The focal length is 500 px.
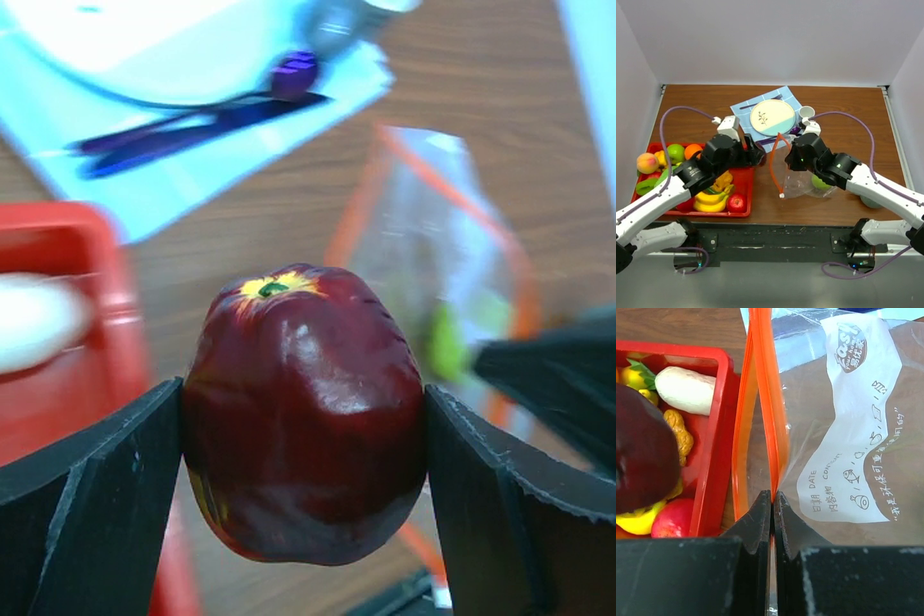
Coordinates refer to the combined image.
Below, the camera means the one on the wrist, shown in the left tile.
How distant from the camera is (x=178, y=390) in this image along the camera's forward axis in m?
0.140

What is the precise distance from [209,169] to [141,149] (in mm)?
48

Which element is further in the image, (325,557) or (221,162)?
(221,162)

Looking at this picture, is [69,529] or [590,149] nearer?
[69,529]

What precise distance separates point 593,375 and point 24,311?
264mm

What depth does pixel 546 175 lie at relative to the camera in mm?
560

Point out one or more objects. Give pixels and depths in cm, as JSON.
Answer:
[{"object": "dark red apple", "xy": [303, 409], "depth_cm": 11.3}]

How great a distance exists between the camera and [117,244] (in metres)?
0.259

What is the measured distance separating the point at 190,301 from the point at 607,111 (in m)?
0.630

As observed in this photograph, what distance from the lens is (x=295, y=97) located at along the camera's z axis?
40.7 centimetres

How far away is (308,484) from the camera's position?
11.4 cm

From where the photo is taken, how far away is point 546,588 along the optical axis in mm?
65

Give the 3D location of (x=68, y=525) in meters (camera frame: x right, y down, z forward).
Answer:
(-0.038, 0.035, 0.081)

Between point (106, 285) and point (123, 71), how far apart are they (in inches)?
7.02

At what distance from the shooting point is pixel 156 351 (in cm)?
33.5

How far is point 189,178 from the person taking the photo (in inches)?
14.28

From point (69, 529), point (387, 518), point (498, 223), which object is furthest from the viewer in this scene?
point (498, 223)

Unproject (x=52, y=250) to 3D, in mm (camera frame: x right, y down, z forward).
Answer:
(-136, -31, 271)
